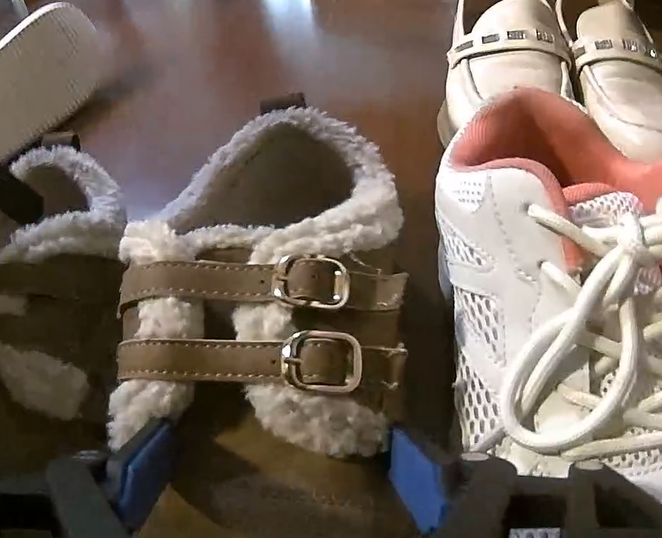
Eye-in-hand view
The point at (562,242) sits 16 cm from the camera.
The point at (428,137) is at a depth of 34 cm.
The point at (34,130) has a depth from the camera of 45 cm.
